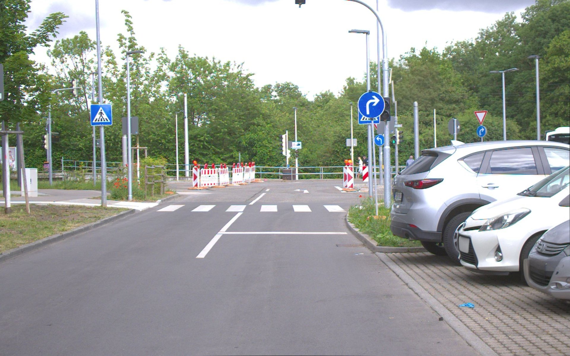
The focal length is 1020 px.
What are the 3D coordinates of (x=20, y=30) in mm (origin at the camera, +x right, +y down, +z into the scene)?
(-5983, -3255, 23123)

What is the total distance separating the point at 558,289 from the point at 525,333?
69 centimetres

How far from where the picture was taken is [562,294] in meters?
9.15

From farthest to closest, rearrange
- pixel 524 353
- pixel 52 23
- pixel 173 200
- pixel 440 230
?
pixel 173 200 → pixel 52 23 → pixel 440 230 → pixel 524 353

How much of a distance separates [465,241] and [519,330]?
11.4ft

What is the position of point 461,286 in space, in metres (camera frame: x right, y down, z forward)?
(2.10, 1.31, 11.96)

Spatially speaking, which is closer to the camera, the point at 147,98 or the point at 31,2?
the point at 31,2

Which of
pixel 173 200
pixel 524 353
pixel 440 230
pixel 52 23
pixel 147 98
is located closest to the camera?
pixel 524 353

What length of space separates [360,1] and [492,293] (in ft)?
51.8

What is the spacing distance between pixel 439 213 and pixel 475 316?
399 cm

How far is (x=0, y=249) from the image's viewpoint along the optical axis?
15.9m

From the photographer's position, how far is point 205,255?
16.3 meters

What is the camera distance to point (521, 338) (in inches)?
335

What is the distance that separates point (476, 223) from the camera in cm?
1188

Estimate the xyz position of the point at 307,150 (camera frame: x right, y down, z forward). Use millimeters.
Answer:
(1739, -1710, 72523)

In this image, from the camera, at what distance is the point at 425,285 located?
39.8ft

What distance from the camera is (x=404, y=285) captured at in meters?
12.4

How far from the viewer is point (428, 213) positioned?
44.8 feet

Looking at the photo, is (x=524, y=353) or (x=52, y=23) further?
(x=52, y=23)

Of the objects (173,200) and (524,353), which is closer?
(524,353)

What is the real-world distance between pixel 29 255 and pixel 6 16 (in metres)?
9.18

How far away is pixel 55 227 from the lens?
21190 mm

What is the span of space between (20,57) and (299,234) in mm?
7907
